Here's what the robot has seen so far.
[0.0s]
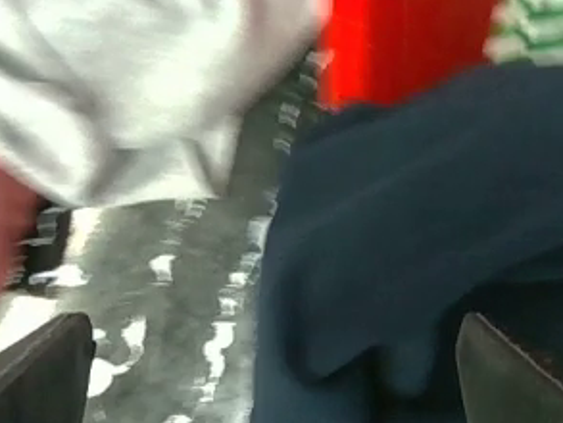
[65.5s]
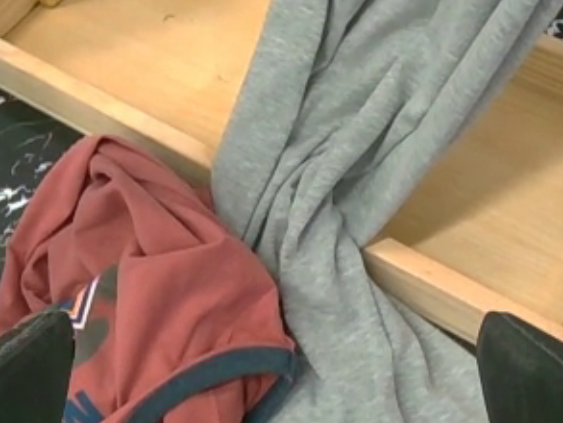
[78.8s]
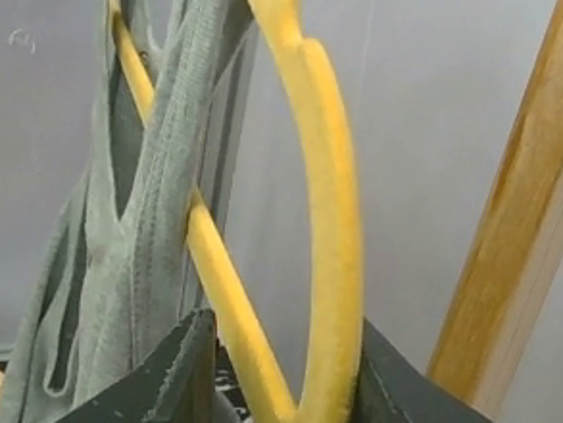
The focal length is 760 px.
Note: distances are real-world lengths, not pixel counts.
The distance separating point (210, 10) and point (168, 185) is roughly 0.039m.
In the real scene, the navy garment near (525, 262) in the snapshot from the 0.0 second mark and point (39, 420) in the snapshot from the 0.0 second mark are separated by 0.102m, point to point.
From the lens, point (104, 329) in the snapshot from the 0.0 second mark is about 0.342m away.
